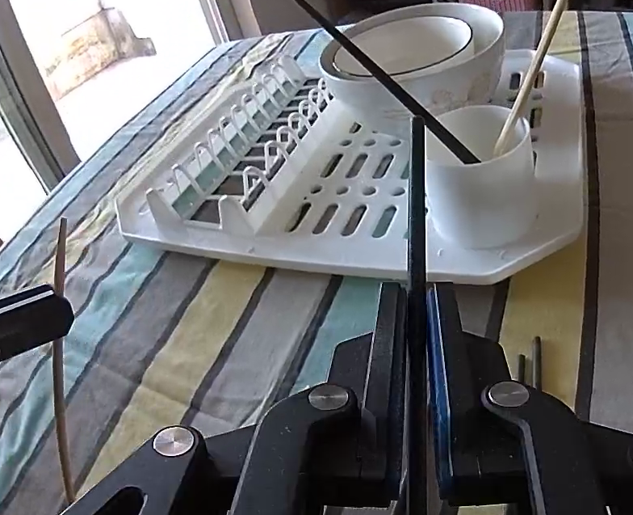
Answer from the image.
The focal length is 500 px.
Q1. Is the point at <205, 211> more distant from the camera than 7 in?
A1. yep

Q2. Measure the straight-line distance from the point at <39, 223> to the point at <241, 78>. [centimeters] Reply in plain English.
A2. Straight-line distance, the point at <39, 223> to the point at <241, 78>: 31.9 cm.

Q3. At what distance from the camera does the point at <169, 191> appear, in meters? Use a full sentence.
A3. Relative to the camera, the point at <169, 191> sits at a depth of 0.419 m.

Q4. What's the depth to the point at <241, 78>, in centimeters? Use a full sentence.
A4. The depth of the point at <241, 78> is 62.1 cm.

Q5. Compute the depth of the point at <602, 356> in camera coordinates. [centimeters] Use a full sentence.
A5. The point at <602, 356> lies at roughly 22.0 cm from the camera.

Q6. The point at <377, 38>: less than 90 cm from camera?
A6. yep

